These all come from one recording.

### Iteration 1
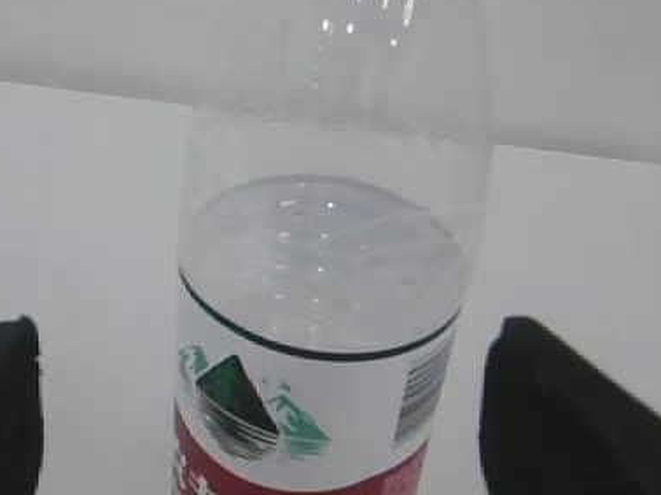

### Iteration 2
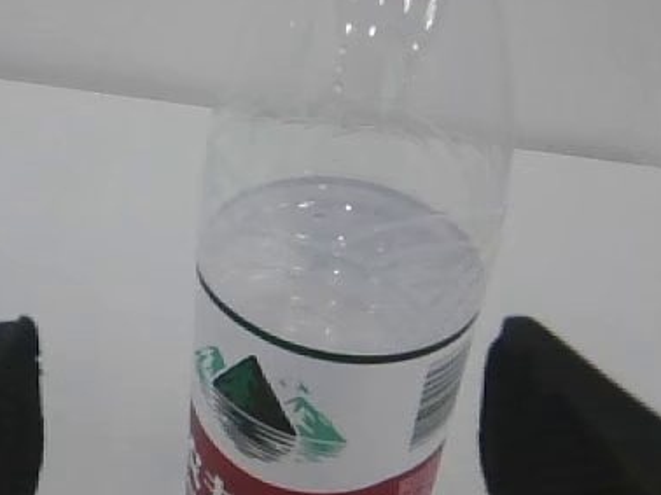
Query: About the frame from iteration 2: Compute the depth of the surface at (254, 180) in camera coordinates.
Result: Roughly 6.5 inches
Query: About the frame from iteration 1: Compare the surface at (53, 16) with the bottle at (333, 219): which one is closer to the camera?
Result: The bottle at (333, 219)
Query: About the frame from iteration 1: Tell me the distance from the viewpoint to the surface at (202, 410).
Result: Roughly 7.6 inches
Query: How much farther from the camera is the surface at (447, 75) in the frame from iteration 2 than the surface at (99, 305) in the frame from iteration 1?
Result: 5.6 inches
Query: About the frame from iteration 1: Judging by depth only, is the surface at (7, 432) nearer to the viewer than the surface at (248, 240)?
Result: Yep
